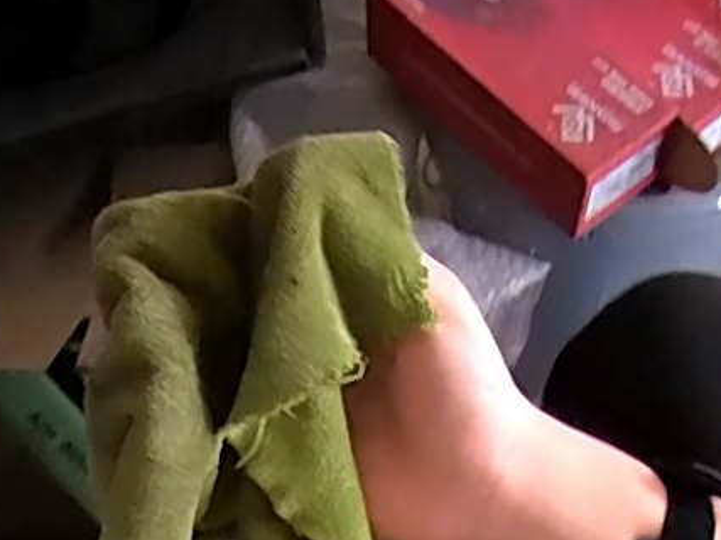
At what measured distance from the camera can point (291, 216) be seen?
10.82 inches

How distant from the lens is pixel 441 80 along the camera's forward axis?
0.667 m

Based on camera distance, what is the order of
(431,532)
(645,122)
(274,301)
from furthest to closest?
(645,122) → (431,532) → (274,301)

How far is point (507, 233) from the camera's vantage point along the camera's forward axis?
2.422 ft

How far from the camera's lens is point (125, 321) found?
270mm

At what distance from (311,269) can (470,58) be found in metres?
0.384

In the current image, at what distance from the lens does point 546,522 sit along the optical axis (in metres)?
0.303

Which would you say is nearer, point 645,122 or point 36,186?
point 645,122

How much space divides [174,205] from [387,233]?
0.064 metres

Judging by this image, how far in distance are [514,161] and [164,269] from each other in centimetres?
40.3

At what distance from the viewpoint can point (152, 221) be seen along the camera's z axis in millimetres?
286

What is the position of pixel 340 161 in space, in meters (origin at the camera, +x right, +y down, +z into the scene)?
(-0.006, -0.032, 0.284)

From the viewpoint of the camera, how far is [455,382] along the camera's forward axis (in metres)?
0.293

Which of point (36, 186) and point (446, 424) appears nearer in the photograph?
point (446, 424)

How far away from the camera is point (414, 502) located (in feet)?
1.002

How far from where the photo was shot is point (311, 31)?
27.50 inches

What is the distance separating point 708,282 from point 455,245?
28.3cm

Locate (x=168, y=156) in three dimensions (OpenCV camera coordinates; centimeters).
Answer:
(-15.0, -8.8, 76.9)

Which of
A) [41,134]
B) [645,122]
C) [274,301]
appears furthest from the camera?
[41,134]

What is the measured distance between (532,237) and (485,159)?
0.082 metres

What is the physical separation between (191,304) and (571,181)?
0.376 metres

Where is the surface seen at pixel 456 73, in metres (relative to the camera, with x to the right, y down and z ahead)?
(0.065, -0.130, 0.646)

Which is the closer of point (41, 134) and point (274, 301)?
point (274, 301)
